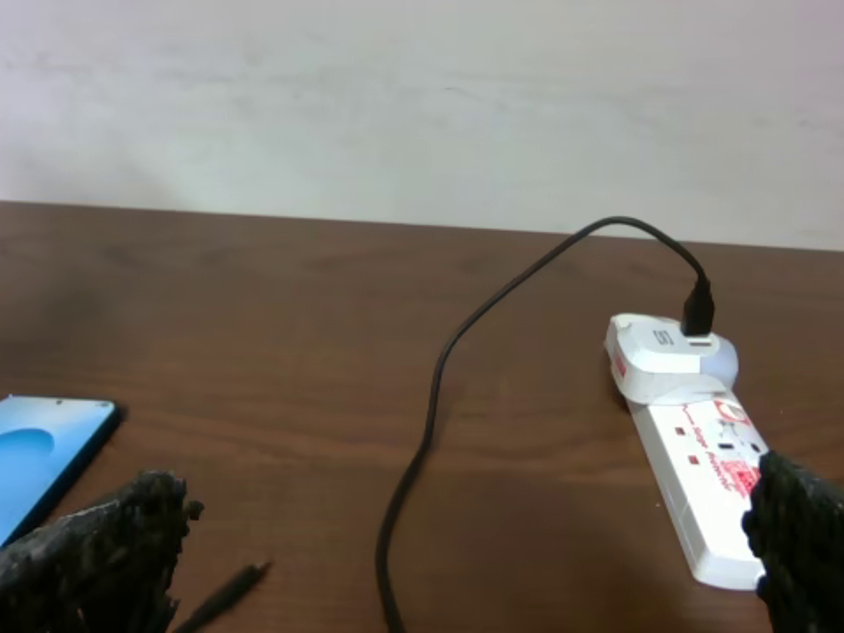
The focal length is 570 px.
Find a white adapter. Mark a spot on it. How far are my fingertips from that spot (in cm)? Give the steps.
Where the fingertips would meet: at (450, 523), depth ≈ 9.5 cm
White adapter: at (674, 370), depth ≈ 34.0 cm
Ahead = object depth − fingertip depth = 34.0 − 9.5 = 24.5 cm
Right of the fingertips ≈ 13.3 cm
Down from the fingertips ≈ -0.1 cm
Distance = √(ahead² + right² + down²) = √(24.5² + 13.3² + (-0.1)²) = 27.9 cm
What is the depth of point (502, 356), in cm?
41.0
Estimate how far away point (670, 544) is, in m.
0.281
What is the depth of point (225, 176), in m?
0.602
